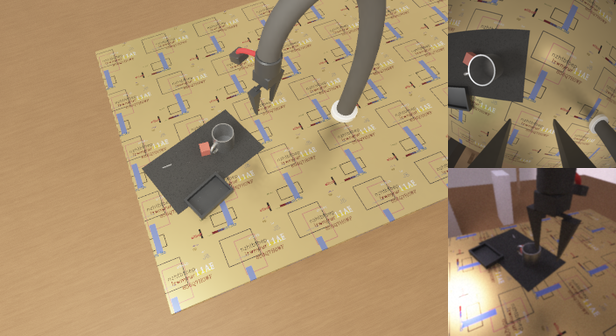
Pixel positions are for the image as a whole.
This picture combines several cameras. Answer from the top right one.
Operator: How far back from the lens is the spot at <520, 57> in centimetres?
Robot: 28.7
Operator: Give the depth of the cube at <468, 57> relative to the camera. Answer in centimetres.
Robot: 25.3
Operator: distance camera the mug at <485, 69>
Answer in centimetres.
Robot: 29.2
Operator: What distance separates the tray at <455, 97> from the camera in centimetres?
Robot: 32.1
Operator: How far is the spot at <495, 54> from me, looking through this camera in centimetres?
Robot: 28.4
